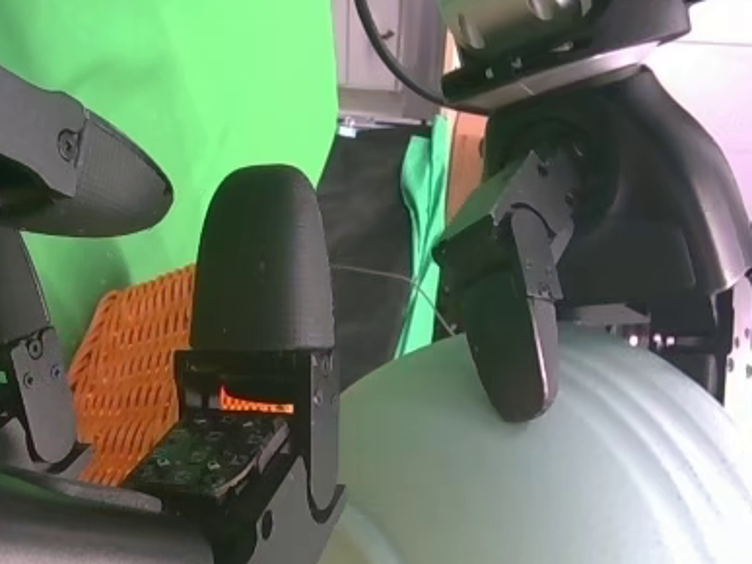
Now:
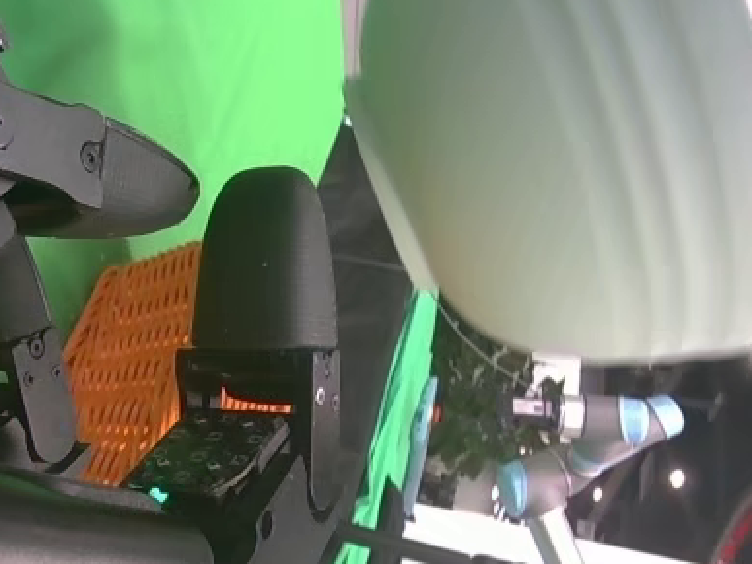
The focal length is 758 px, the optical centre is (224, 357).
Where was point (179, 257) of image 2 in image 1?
[178, 281]
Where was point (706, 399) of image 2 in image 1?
hidden
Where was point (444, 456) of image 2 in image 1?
hidden
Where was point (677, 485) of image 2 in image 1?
hidden
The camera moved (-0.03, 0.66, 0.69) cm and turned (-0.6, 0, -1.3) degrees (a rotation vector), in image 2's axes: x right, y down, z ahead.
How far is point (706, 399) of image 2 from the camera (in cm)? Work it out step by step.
Same point in image 1: hidden, so can't triangulate
Estimated depth ~ 531.1 cm
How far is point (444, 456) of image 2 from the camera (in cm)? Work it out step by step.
Same point in image 1: hidden, so can't triangulate
Estimated depth ~ 462.0 cm
